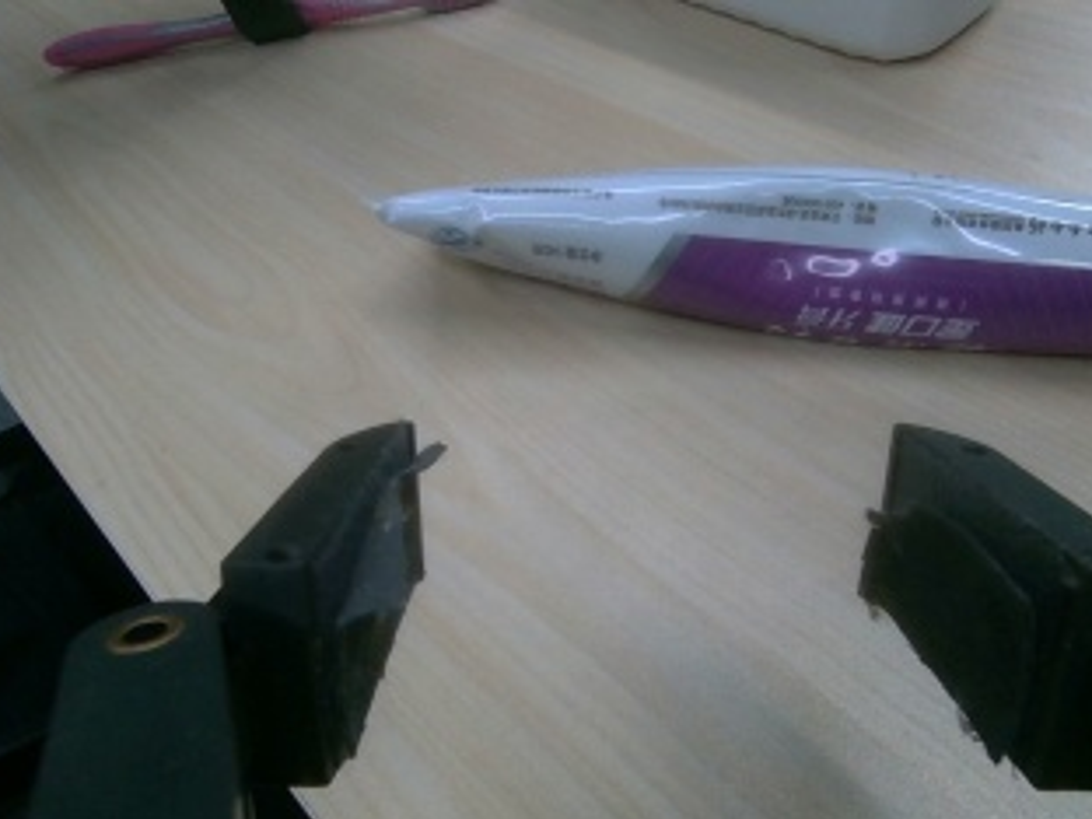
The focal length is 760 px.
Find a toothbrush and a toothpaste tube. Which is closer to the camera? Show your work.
Toothbrush: pixel (110, 43), depth ≈ 30.2 cm
Toothpaste tube: pixel (831, 253), depth ≈ 16.4 cm
Depths: 16.4 < 30.2
Closer to the camera: toothpaste tube
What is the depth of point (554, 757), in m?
0.13
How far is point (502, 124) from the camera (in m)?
0.25
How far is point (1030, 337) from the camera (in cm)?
16.0
